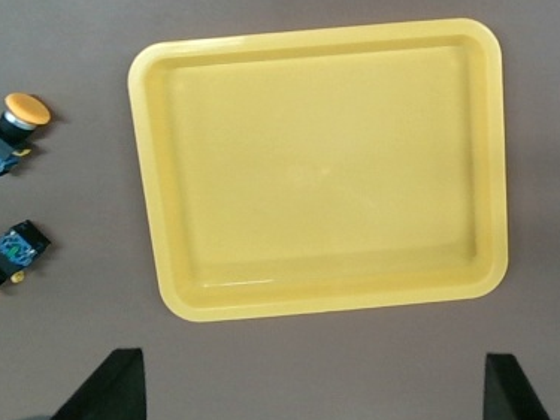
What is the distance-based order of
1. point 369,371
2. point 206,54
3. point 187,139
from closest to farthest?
point 206,54 → point 187,139 → point 369,371

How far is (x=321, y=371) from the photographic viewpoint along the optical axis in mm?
617

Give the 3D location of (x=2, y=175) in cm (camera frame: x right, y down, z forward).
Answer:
(-26.5, -3.5, 59.5)

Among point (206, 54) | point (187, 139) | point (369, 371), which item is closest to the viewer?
point (206, 54)

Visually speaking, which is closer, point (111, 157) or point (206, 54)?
point (206, 54)

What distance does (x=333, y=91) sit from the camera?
53.6cm

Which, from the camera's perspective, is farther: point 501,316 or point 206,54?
point 501,316

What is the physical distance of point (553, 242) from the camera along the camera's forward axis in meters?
0.55

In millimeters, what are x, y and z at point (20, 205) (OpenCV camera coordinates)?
(-250, -6, 602)

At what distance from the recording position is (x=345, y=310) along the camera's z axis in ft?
1.95

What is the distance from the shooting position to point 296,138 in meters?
0.55

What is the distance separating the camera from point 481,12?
0.50 m

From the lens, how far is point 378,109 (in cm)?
53.6

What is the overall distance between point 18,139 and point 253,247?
23.8 cm

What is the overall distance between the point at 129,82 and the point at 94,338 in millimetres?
270

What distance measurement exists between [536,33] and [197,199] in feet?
1.18

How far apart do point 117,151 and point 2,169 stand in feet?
0.33

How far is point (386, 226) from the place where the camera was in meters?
0.57

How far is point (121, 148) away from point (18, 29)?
14.2 cm

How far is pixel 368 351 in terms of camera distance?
0.61 metres

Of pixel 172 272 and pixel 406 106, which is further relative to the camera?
pixel 172 272

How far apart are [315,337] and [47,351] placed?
276 millimetres

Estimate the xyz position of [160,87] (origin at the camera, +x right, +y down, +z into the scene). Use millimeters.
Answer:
(-109, -114, 545)
